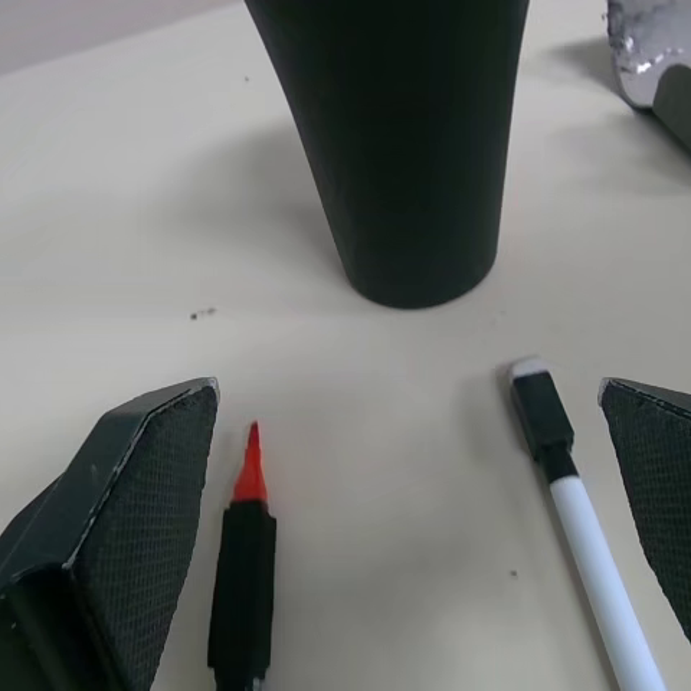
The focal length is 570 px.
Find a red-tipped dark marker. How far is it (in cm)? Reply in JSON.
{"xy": [244, 553], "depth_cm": 14.7}
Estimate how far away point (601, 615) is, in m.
0.127
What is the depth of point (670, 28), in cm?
26.9
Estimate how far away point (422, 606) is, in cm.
13.7
